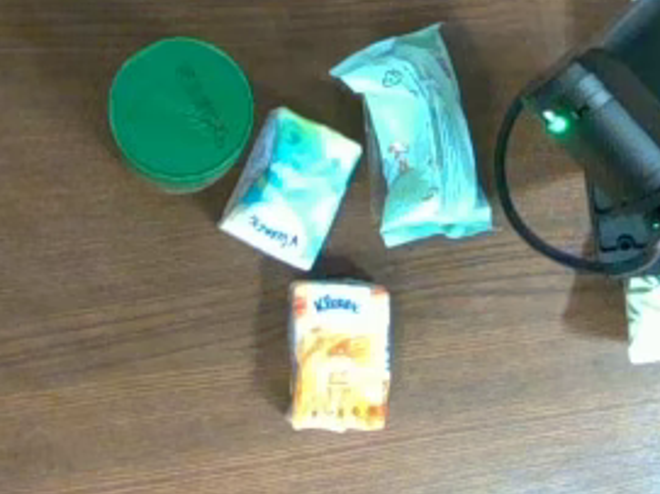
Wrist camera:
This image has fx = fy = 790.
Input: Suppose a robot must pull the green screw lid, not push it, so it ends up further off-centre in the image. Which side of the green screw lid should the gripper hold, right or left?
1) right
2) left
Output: 2
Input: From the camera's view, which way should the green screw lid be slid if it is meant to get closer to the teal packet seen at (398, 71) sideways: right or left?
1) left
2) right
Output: 2
